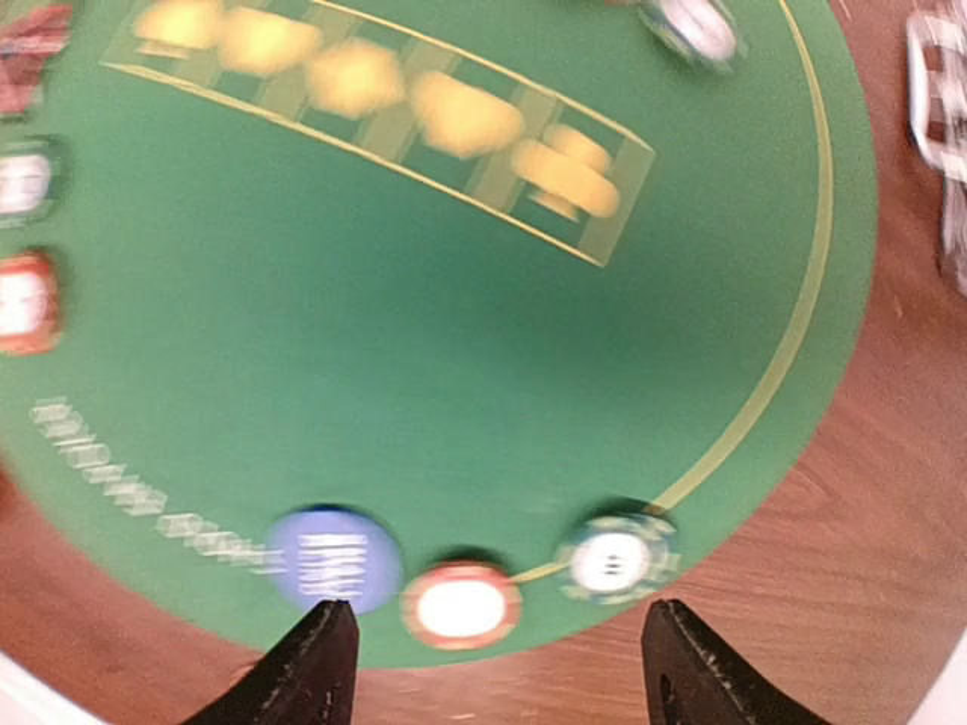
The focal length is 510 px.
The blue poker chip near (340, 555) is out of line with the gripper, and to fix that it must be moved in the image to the right.
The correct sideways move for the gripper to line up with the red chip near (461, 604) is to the left.
